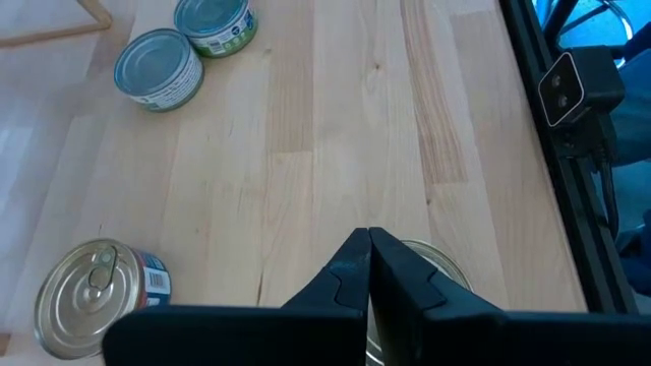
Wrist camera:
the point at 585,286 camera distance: 23 cm
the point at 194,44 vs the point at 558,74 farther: The point at 194,44
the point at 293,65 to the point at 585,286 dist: 31 cm
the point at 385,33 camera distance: 33 cm
